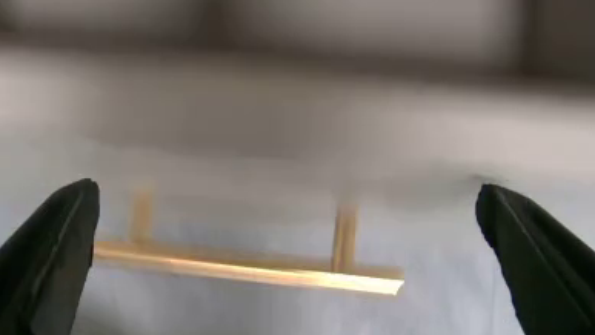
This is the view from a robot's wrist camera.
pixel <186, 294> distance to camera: 66 cm
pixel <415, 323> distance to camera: 67 cm
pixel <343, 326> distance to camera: 67 cm
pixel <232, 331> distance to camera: 65 cm
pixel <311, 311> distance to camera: 67 cm
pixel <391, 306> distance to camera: 67 cm
